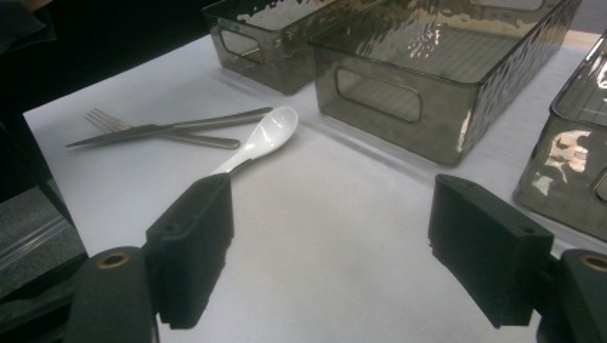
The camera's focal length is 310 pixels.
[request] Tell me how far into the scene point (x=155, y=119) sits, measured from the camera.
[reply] 37 centimeters
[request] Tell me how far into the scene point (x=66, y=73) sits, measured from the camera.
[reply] 82 centimeters
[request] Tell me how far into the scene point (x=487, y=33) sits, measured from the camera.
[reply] 40 centimeters
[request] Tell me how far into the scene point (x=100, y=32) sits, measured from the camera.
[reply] 79 centimeters
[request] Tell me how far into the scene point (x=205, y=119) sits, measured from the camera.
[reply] 34 centimeters
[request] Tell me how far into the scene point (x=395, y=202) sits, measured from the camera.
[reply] 23 centimeters
